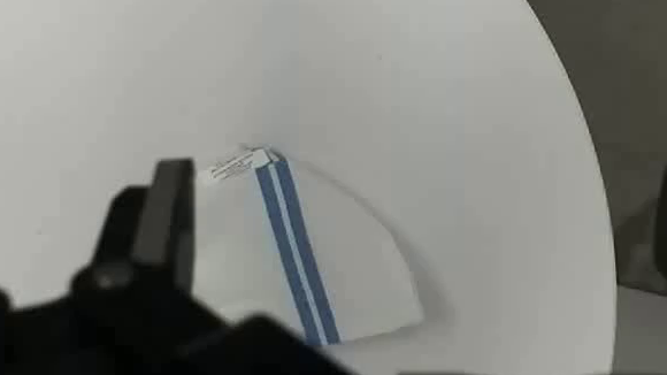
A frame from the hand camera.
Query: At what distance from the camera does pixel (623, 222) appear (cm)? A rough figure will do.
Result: 153 cm
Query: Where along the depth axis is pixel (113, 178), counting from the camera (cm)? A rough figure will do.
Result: 65 cm
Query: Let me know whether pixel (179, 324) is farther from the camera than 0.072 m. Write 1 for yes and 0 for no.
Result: 1
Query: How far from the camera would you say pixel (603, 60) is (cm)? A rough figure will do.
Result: 143 cm
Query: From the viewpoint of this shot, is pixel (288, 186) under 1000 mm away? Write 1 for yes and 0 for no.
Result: 1
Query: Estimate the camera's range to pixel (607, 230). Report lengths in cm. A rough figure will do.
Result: 67 cm
